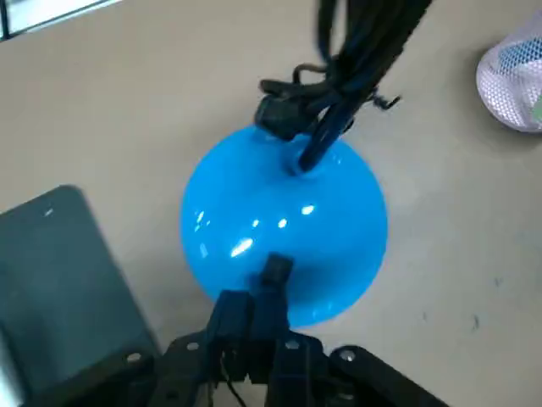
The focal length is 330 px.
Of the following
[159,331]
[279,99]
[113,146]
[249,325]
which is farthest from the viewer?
[113,146]

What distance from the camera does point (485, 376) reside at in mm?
218

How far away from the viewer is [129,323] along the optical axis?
0.202 meters

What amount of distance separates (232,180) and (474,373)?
208 mm

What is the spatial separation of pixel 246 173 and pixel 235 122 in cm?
4.4

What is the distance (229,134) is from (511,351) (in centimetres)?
24.7

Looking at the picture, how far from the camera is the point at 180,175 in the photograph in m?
0.225

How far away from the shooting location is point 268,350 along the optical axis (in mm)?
104

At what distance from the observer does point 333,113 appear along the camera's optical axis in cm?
15.3

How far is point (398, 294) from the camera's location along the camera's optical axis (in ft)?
0.734

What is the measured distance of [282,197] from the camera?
21.7 cm

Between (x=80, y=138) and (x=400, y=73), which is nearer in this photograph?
(x=80, y=138)

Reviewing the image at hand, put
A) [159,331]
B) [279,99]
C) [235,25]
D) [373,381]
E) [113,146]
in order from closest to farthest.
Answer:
[373,381] < [279,99] < [159,331] < [113,146] < [235,25]

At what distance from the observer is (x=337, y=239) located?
21.6 centimetres

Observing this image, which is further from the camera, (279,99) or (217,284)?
(217,284)

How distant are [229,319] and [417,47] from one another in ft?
0.866

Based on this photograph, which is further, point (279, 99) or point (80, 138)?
point (80, 138)

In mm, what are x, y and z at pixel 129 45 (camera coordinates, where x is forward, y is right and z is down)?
(241, -107, -120)

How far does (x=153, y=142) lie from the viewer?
0.748 feet

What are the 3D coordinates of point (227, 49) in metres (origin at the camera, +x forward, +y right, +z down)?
(0.248, -0.035, -0.120)

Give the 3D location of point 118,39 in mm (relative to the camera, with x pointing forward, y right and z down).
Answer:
(241, -115, -124)

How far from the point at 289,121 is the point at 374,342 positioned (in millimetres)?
153

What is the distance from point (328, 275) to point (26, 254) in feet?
0.628
